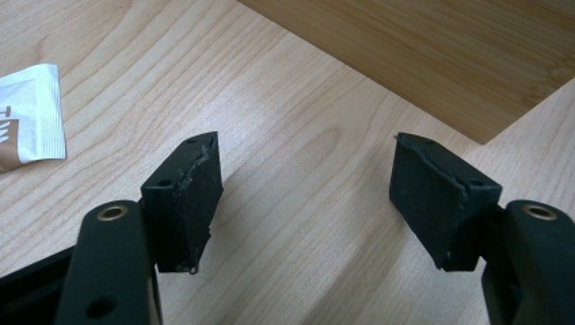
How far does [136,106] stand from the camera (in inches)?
4.70

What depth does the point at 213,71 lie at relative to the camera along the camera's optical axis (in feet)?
0.42

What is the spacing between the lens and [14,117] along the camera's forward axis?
0.361 feet

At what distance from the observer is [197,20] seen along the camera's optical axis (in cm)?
14.0

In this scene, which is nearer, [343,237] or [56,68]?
[343,237]

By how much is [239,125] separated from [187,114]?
0.02 meters

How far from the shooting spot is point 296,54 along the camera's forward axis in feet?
0.43

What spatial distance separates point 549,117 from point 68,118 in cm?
19.6

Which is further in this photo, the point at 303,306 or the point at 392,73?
the point at 392,73

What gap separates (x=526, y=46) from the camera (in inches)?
3.16

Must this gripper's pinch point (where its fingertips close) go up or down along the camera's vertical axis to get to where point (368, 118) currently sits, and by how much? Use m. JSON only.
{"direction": "up", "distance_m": 0.020}

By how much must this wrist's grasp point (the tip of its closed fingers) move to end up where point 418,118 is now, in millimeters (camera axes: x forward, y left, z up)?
(7, -43, 20)

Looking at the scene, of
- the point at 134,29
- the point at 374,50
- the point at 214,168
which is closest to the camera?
the point at 214,168

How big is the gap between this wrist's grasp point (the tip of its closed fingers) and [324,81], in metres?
0.04

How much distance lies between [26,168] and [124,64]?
0.06 metres

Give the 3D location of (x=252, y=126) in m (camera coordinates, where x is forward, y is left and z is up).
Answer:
(0.116, 0.014, 0.014)

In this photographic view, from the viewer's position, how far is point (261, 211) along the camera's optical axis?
0.334 feet

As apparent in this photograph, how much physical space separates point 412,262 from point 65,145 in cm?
13.3

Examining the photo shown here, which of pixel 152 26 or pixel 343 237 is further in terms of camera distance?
pixel 152 26

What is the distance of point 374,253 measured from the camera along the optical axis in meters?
0.10

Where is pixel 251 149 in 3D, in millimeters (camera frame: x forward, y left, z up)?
(112, 14, 5)

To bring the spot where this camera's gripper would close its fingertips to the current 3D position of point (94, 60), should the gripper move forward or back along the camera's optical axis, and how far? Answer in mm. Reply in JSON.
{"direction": "forward", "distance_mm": 18}

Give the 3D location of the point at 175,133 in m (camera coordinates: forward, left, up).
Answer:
(0.114, 0.043, 0.011)

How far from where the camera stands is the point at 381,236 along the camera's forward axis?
9.9 centimetres

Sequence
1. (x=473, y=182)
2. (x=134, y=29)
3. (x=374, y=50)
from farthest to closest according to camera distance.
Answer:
(x=134, y=29) > (x=374, y=50) > (x=473, y=182)

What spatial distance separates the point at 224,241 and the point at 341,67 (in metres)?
0.09
